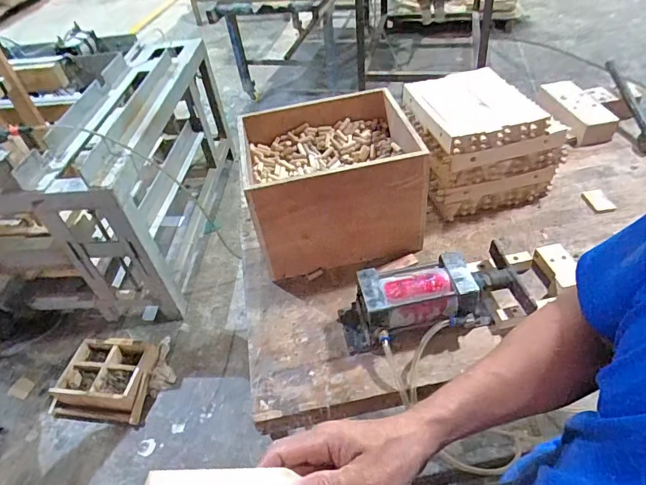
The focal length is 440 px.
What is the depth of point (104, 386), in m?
1.587
